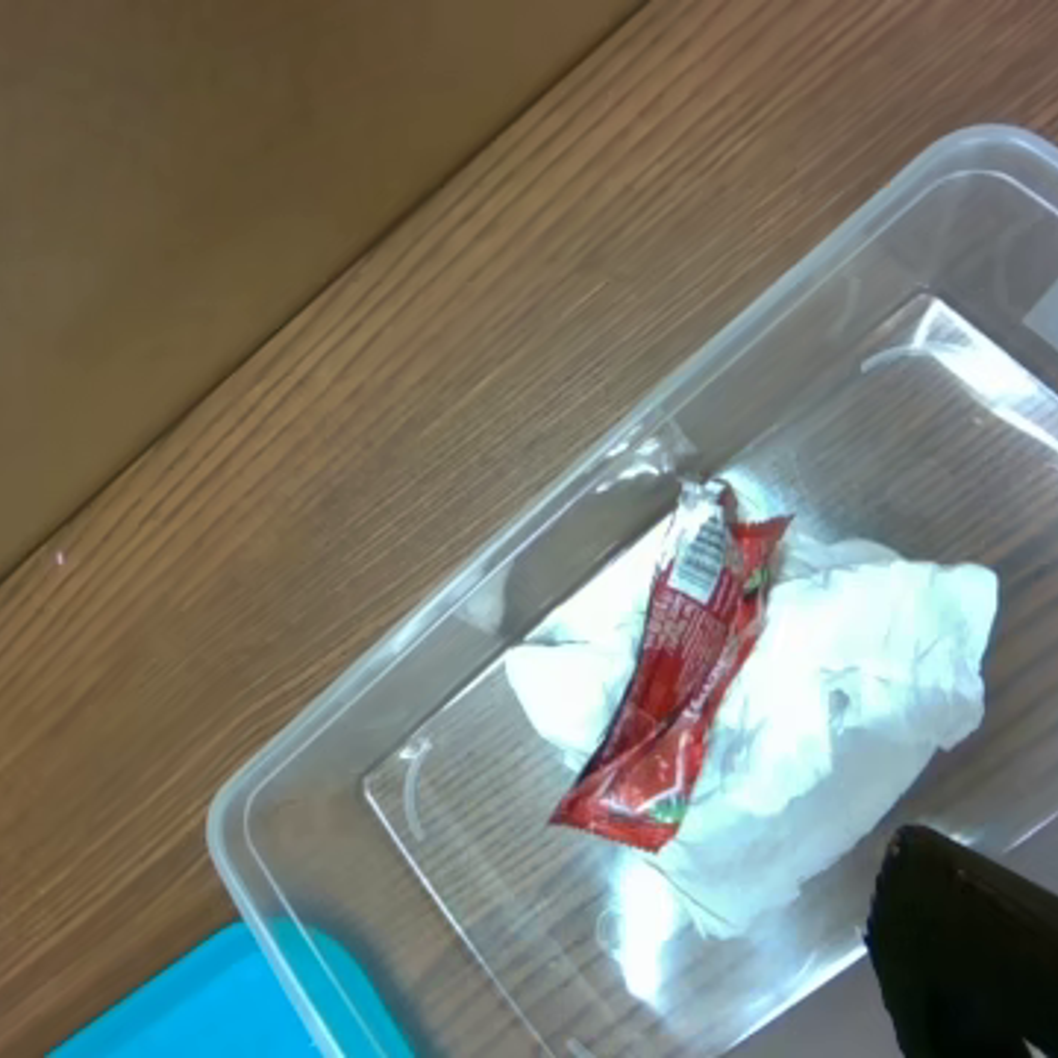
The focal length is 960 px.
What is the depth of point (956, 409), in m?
0.331
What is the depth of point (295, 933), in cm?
30.3
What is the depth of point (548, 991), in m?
0.358
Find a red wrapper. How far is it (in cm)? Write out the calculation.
Position in the image: (674, 677)
Opposite edges: (608, 839), (741, 522)
Size in the image = √((741 − 608)² + (839 − 522)²) = 344 px
Real size ≈ 12.1 cm
Distance = focal length × real size ÷ size in the image = 960 × 12.1 ÷ 344 = 33.8 cm
